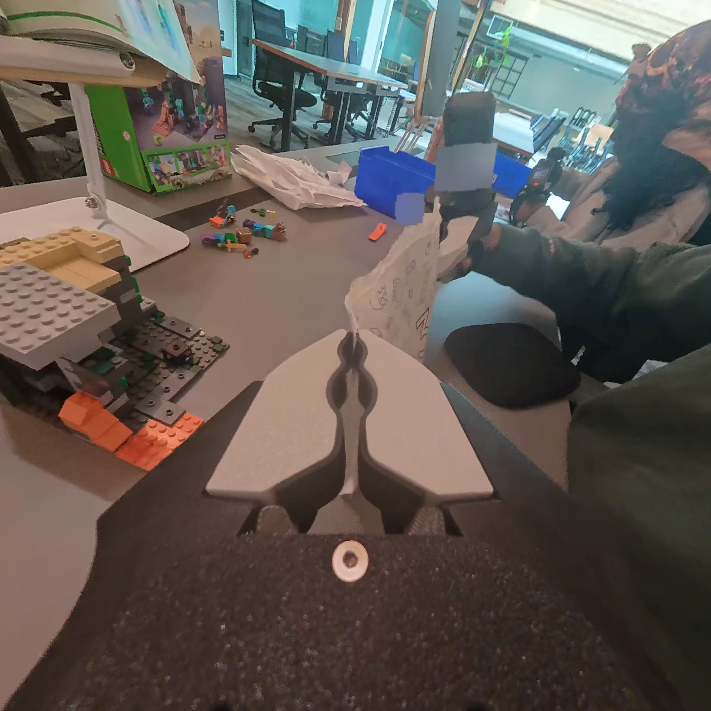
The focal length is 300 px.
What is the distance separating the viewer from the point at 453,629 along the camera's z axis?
0.138ft

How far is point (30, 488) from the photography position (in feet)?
0.604

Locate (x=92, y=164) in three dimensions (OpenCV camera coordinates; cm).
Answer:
(-29.8, -21.6, 33.8)

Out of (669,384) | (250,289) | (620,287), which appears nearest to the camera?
(669,384)

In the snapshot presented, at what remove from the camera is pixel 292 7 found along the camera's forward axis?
4.894 metres

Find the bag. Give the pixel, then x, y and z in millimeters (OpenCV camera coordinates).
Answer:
(400,296), at (26, -34, 170)

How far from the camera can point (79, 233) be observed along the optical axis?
0.210 meters

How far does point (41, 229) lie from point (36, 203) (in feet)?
0.248

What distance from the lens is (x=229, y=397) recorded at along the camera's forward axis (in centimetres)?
26.2

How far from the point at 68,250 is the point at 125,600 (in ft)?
0.803

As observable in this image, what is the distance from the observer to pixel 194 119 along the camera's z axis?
47.2 cm

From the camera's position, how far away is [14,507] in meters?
0.176

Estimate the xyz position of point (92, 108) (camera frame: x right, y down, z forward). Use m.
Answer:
(-0.351, -0.331, 0.399)

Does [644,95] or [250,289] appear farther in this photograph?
[644,95]

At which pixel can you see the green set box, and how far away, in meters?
(161, 127), 0.430 meters

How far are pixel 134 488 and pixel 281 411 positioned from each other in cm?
3.5

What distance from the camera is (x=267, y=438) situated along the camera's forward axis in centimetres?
7.5

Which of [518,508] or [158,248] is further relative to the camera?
[158,248]

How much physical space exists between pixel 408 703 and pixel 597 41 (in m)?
7.148

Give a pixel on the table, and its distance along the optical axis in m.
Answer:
(269, 300), 0.364 m

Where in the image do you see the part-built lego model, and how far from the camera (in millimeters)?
[77,327], 160 millimeters
